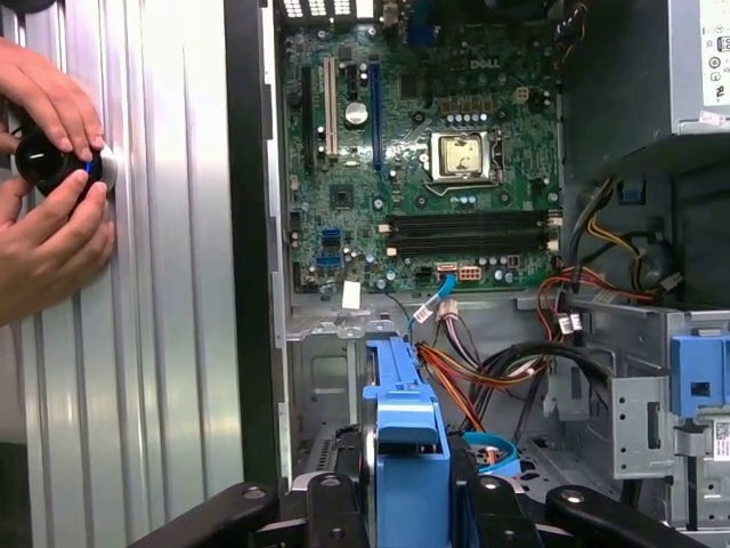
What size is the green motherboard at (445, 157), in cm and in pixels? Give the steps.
Physical size: about 24.7 cm
Endpoints: (286, 161), (556, 155)
Size in the image = sqrt((556 - 286)^2 + (161 - 155)^2) = 270 px
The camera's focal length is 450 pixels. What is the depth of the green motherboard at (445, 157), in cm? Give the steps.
Distance from the camera = focal length * physical size / size in the image = 450 * 24.7 / 270 = 41.2 cm
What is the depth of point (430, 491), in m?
0.126
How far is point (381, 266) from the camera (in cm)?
41.2
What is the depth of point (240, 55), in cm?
25.5
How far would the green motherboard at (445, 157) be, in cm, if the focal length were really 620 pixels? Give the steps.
Distance from the camera = focal length * physical size / size in the image = 620 * 24.7 / 270 = 56.7 cm
